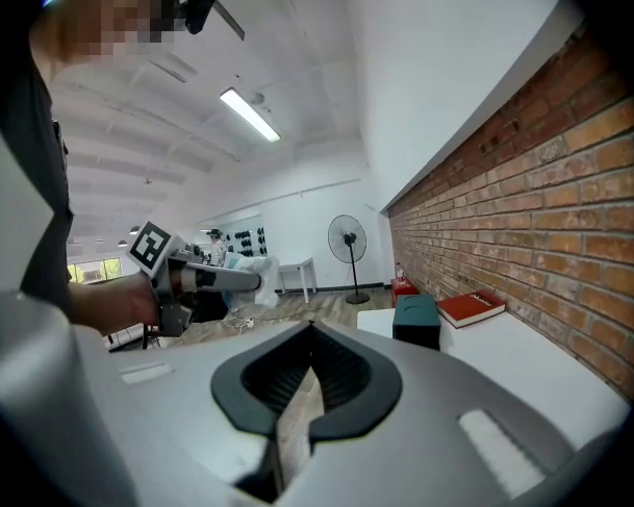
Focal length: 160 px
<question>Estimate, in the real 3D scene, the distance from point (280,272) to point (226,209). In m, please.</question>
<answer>2.20 m.</answer>
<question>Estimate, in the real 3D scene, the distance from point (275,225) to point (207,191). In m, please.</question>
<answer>2.53 m.</answer>
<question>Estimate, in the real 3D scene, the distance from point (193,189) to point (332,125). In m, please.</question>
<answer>4.47 m.</answer>
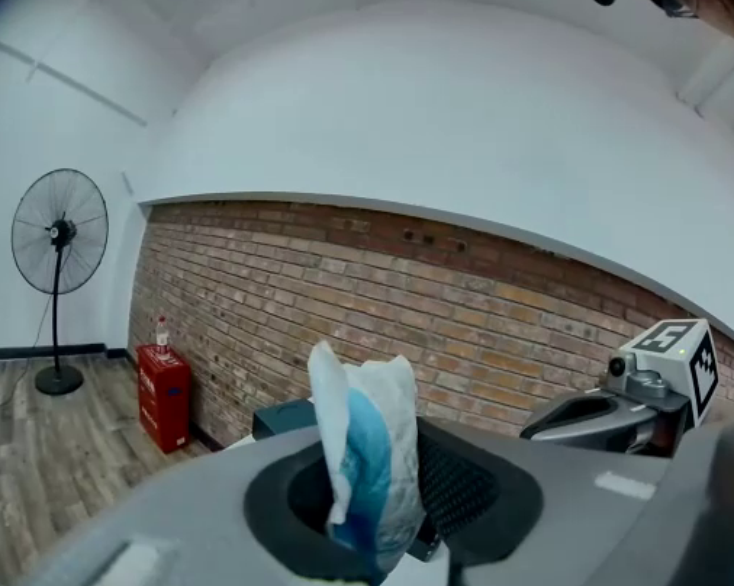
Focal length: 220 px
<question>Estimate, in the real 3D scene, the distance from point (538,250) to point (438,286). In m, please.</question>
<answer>0.39 m.</answer>
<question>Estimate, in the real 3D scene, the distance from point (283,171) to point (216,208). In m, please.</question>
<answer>0.63 m.</answer>
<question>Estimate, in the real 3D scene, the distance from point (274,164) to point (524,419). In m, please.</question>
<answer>1.39 m.</answer>
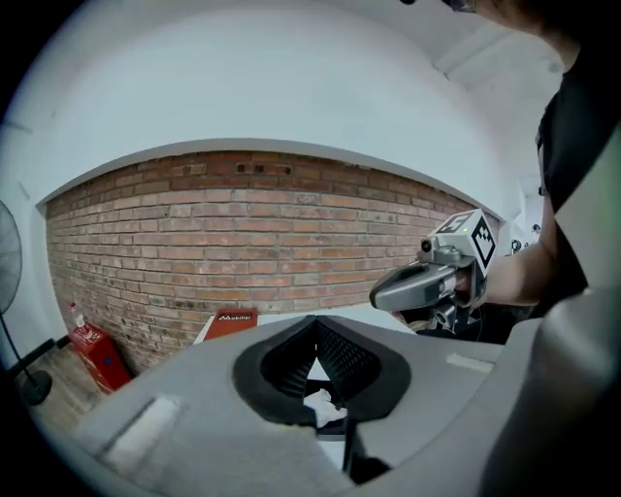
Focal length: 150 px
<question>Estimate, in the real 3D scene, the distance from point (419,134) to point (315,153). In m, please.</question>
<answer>0.59 m.</answer>
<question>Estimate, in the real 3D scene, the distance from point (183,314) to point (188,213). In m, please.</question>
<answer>0.46 m.</answer>
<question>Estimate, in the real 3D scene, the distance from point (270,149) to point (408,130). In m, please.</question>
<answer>0.67 m.</answer>
